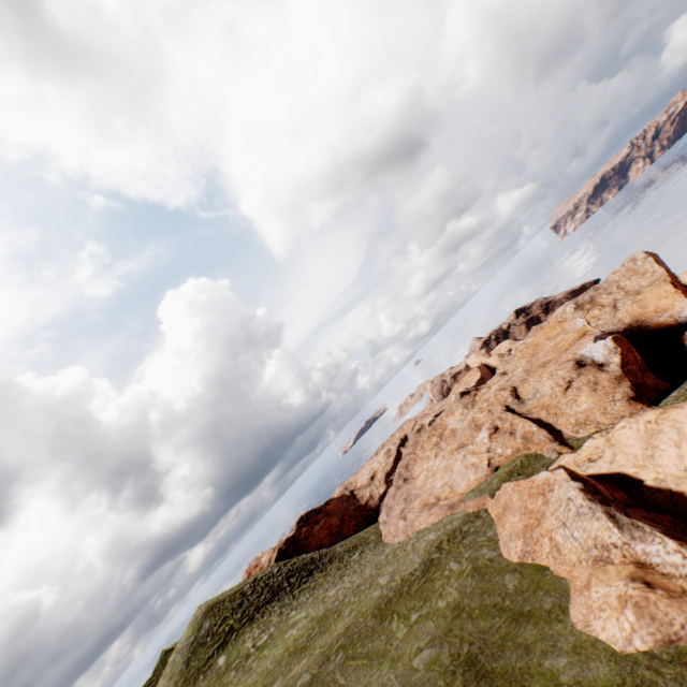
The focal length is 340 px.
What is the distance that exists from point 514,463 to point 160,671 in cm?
5857

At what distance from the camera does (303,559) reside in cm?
4291

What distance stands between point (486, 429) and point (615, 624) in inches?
1126

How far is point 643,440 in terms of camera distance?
19.1 m

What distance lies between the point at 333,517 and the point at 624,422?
4838cm

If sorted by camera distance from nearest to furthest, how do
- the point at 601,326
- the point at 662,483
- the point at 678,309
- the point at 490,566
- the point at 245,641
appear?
1. the point at 662,483
2. the point at 490,566
3. the point at 245,641
4. the point at 678,309
5. the point at 601,326

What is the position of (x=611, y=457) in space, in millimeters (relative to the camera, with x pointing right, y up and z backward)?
(16337, -6973, -20953)

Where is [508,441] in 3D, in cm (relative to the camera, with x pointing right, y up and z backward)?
(1685, -1004, -3512)

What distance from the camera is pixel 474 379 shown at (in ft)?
255

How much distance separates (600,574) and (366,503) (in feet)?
179

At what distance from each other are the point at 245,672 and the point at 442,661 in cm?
2207

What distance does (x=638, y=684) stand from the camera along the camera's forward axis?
940 centimetres

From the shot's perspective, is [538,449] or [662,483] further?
[538,449]

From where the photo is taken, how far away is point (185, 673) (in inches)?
1277

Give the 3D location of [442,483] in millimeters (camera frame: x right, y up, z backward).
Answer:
(11264, -15892, -38969)

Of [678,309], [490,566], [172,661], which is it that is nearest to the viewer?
[490,566]

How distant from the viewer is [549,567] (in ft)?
53.8

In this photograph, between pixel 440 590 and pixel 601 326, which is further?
pixel 601 326

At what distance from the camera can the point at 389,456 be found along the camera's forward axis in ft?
251

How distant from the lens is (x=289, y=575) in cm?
3922

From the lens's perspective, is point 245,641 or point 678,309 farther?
point 678,309

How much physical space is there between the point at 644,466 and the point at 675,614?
1035 cm

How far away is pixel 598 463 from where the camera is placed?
21.6 metres
